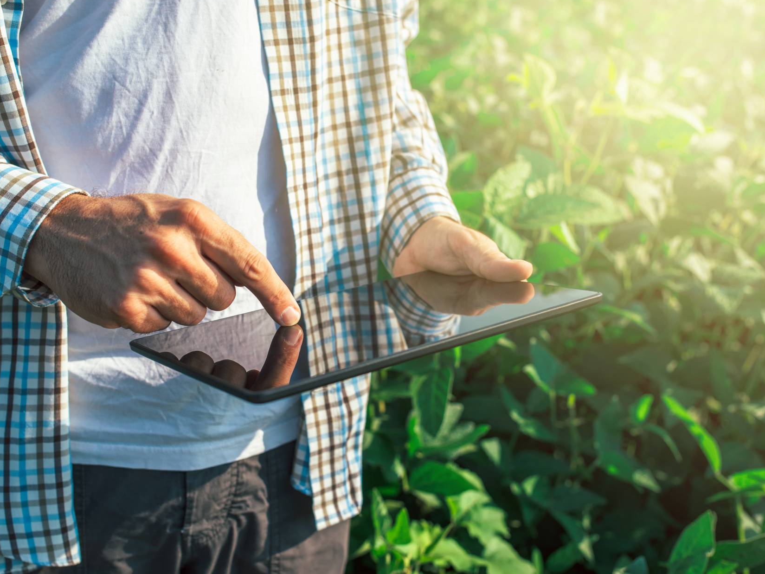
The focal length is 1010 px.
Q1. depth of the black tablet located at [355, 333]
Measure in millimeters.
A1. Somewhere near 636 mm.

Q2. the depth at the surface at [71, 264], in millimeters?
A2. Roughly 559 mm from the viewpoint.

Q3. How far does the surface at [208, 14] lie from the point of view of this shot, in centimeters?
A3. Somewhere near 65.1 cm.

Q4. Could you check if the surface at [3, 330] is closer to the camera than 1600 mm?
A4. yes

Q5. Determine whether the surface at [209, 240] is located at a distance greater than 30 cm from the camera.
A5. yes

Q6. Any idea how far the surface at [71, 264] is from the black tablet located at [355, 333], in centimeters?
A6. It comes to 18.2 cm.

